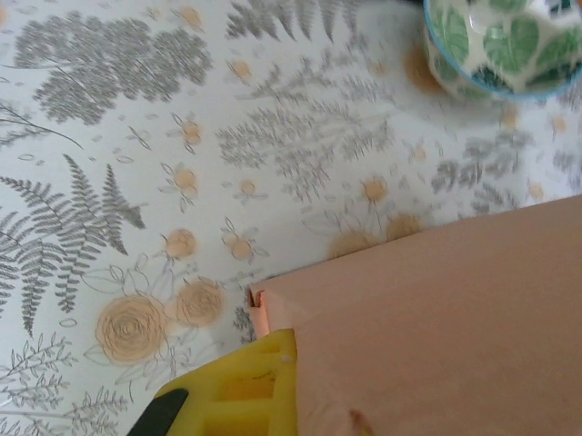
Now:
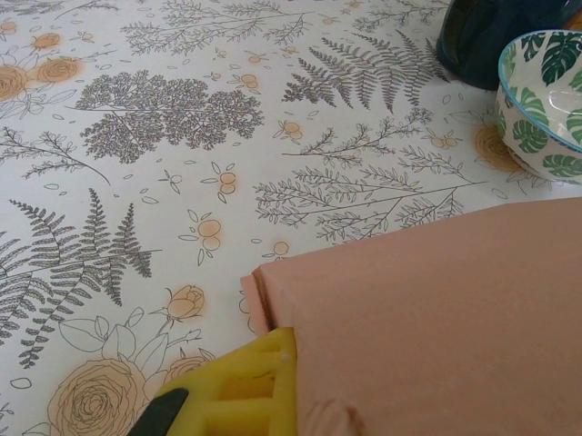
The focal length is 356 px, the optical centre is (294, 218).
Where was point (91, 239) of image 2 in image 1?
[82, 202]
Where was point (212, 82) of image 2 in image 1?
[152, 21]
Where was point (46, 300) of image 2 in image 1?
[63, 259]
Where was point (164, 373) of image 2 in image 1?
[176, 299]
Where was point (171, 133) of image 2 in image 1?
[126, 86]
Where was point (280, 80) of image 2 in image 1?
[221, 13]
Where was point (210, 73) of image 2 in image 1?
[147, 9]
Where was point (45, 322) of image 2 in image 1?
[69, 277]
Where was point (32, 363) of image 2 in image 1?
[71, 308]
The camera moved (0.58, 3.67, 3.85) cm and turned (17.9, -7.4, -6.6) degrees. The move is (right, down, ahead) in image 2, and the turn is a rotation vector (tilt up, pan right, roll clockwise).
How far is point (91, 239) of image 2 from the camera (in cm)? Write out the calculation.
In image 1: (82, 202)
Lens distortion: small
Corrected for the turn = (82, 202) rotated by (-17.9, 7.4, 6.6) degrees = (133, 292)
Shift in y = 292 − 239 = 53 px
Pixels from centre = 292 − 218 = 74 px
Depth = (focal length × move down − pixels from centre × move ahead) ÷ shift = (356 × 3.67 − 74 × 3.85) ÷ 53 = (1306.52 − 284.9) ÷ 53 = 1021.62 ÷ 53 = 19.3 cm
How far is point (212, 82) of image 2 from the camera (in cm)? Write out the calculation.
In image 1: (152, 21)
Lens distortion: small
Corrected for the turn = (152, 21) rotated by (-17.9, 7.4, 6.6) degrees = (230, 143)
Shift in y = 143 − 82 = 61 px
Pixels from centre = 143 − 218 = -75 px
Depth = (focal length × move down − pixels from centre × move ahead) ÷ shift = (356 × 3.67 − (-75) × 3.85) ÷ 61 = (1306.52 − (-288.75)) ÷ 61 = 1595.27 ÷ 61 = 26.2 cm
